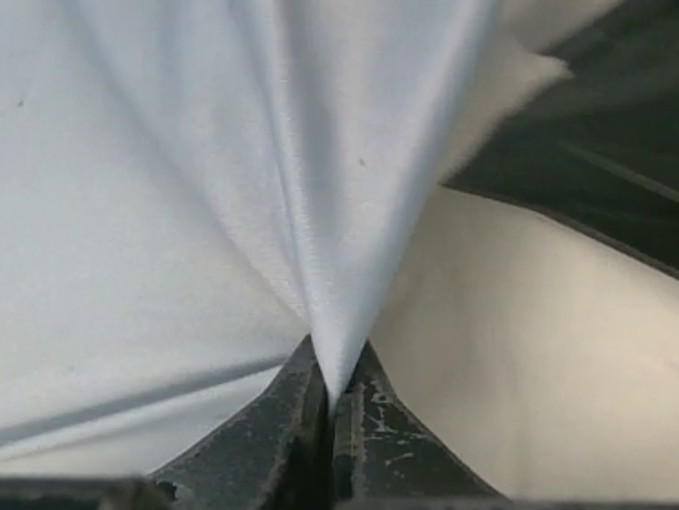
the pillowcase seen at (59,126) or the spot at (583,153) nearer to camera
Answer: the spot at (583,153)
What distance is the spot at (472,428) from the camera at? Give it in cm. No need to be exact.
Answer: about 21 cm
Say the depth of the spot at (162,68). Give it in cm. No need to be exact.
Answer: about 21 cm
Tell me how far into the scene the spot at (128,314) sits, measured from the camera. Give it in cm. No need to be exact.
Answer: about 21 cm
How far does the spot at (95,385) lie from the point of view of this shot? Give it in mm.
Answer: about 212 mm
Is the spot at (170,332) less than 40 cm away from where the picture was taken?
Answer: yes
